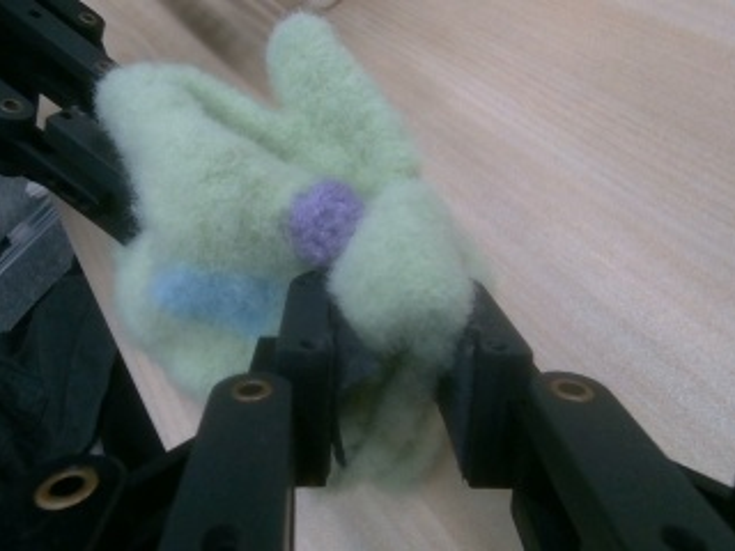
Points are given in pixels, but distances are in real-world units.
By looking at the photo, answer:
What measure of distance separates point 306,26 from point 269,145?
22 millimetres

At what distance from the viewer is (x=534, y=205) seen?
140 mm

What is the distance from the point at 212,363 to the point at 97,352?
0.730 feet

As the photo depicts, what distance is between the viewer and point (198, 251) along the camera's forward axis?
10.2cm

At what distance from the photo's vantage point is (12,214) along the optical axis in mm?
1239

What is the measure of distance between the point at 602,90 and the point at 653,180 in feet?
0.108

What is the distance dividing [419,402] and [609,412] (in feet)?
0.110

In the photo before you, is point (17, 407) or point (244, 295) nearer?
point (244, 295)

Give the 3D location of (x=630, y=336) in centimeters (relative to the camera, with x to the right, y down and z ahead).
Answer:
(6.1, 1.4, 12.0)

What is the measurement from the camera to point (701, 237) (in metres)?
0.123

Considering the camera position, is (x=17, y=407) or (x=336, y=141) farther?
(x=17, y=407)

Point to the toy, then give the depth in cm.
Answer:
(262, 230), 8.8 cm

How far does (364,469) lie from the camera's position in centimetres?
10.9

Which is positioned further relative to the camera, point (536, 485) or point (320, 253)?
point (320, 253)

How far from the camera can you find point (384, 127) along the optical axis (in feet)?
0.300

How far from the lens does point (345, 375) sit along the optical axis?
81 millimetres

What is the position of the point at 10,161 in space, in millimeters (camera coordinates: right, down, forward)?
(-92, -29, 122)

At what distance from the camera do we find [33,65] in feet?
0.494
